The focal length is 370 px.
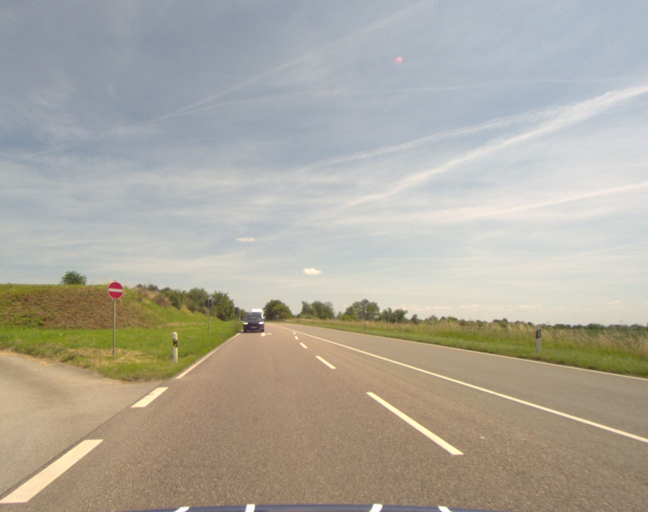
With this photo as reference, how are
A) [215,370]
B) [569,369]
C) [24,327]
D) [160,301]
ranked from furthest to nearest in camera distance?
1. [160,301]
2. [24,327]
3. [569,369]
4. [215,370]

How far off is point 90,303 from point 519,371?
25087 millimetres

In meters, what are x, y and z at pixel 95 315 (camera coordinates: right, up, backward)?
(-15.44, -3.77, -22.63)

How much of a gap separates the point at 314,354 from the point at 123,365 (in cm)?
719

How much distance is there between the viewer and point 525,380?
31.2 ft

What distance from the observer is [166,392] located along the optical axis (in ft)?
24.2

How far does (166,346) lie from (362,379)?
1128 centimetres

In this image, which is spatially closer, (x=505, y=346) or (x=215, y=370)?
(x=215, y=370)

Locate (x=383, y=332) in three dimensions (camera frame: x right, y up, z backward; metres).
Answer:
(3.92, -5.39, -27.00)

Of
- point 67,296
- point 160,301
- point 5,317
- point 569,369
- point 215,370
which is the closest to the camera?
point 215,370

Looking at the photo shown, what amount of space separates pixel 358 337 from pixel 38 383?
19188 millimetres

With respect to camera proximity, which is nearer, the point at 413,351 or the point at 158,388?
the point at 158,388

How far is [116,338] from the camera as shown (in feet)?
51.6

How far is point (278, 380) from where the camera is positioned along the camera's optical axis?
29.2 feet

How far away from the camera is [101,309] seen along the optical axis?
77.2ft

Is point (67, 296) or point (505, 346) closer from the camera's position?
point (505, 346)

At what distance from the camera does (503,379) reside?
9578mm

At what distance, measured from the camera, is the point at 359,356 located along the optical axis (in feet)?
45.3

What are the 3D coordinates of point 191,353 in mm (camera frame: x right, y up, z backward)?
(-5148, -3694, -13507)

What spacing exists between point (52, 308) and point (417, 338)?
23.1m

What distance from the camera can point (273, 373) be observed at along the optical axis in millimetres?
9872

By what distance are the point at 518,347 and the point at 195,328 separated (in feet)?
83.2

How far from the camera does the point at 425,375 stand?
390 inches
